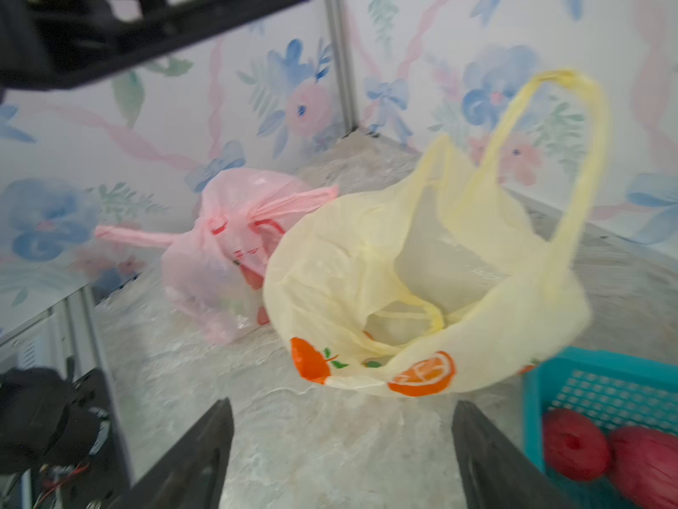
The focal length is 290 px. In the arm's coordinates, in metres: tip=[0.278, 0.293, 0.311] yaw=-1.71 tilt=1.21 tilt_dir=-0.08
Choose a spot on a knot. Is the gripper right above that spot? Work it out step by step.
Knot: at (217, 222)
Going straight down, the gripper lands at: (390, 500)
Error right in the picture ~ -0.217 m
Error up in the picture ~ 0.282 m
Picture right, in the arm's axes = (cos(yaw), sin(yaw)) = (cos(-1.71), sin(-1.71)) = (-0.139, -0.990)
Picture up, in the arm's axes = (-sin(yaw), cos(yaw)) = (0.990, -0.139)
Move = error right * picture right + error up * picture up = -0.217 * (-0.139, -0.990) + 0.282 * (0.990, -0.139) = (0.309, 0.176) m
Goal = tip + move = (0.278, 0.293) + (0.309, 0.176) = (0.587, 0.469) m
Length of the move = sqrt(0.309**2 + 0.176**2) = 0.356 m
Lined up (within 0.02 m)? 0.356 >= 0.02, so no
